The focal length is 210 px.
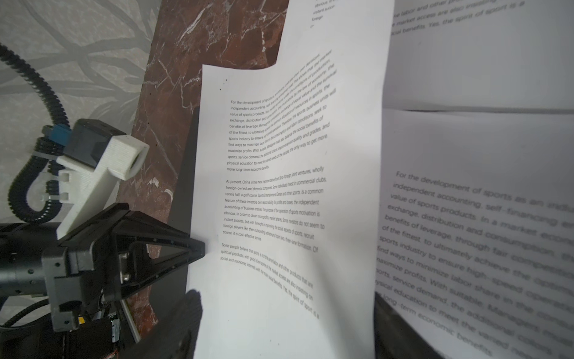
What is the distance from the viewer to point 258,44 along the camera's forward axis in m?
0.25

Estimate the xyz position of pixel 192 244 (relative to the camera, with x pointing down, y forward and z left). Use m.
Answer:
(0.060, 0.202, 0.094)

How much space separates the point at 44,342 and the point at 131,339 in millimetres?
111

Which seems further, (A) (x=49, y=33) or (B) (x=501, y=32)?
(A) (x=49, y=33)

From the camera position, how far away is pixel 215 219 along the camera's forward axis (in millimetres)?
231

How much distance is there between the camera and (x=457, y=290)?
0.367 feet

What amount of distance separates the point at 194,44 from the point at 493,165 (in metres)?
0.42

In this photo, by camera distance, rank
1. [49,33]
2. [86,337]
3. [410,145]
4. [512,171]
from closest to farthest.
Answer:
[512,171] < [410,145] < [86,337] < [49,33]

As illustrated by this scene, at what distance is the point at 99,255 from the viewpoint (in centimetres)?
15.5

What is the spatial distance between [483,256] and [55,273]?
26.4cm

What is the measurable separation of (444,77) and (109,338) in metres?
0.57

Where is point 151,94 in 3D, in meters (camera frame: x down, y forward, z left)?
(-0.180, 0.458, 0.307)

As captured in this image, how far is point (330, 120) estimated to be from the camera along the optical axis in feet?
0.47

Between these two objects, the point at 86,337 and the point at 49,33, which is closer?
the point at 86,337

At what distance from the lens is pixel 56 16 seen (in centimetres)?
43.7

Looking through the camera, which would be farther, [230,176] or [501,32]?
[230,176]

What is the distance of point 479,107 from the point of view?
12.1cm

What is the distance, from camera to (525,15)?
116mm

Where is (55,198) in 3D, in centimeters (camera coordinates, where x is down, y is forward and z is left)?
(1.4, 16.3, 19.1)

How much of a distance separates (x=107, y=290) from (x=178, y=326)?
0.16 m

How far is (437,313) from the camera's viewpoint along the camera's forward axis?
4.54 inches

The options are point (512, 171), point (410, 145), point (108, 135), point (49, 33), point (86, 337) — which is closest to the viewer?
point (512, 171)

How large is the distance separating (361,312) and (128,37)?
0.75 m
